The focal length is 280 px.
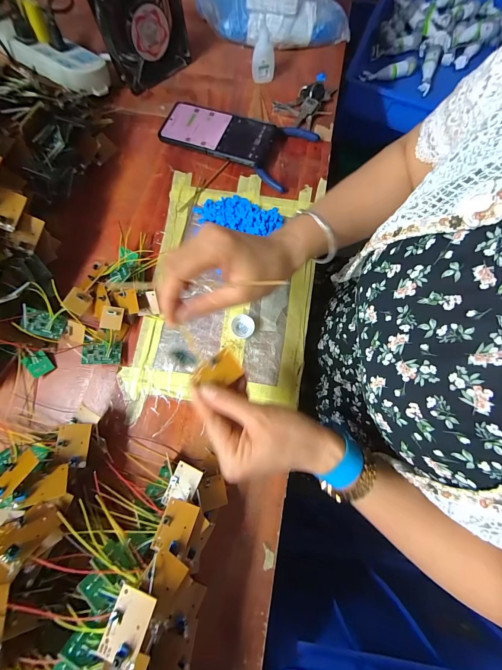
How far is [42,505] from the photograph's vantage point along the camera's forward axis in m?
0.261

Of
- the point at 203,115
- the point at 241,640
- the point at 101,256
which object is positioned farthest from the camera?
the point at 203,115

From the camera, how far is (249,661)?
0.292 m

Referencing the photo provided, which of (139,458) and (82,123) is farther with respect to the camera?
(82,123)

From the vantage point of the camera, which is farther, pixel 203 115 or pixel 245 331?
pixel 203 115

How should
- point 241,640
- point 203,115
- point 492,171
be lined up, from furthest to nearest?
point 203,115
point 241,640
point 492,171

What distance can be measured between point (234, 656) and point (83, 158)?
2.207 feet

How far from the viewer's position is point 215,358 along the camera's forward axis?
26.6 cm

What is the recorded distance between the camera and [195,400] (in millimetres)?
246

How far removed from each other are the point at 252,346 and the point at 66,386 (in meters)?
0.249

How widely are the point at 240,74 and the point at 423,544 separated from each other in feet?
2.290

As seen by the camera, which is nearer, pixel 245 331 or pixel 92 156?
pixel 245 331

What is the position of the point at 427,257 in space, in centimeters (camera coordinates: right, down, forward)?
(12.9, -5.6, 20.2)

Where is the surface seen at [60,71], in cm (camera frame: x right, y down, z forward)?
(-29.9, -41.2, 43.3)

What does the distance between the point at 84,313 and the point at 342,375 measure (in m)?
0.345

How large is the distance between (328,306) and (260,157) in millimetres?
248

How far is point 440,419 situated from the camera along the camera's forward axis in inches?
7.09

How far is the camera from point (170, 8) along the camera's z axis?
1.395 ft

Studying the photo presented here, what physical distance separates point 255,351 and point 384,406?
0.178 meters

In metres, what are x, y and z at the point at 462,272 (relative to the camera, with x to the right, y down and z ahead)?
(0.139, -0.041, 0.182)

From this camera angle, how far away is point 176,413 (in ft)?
1.141

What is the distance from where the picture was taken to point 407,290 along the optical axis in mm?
211

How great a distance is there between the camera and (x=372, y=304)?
0.238 metres
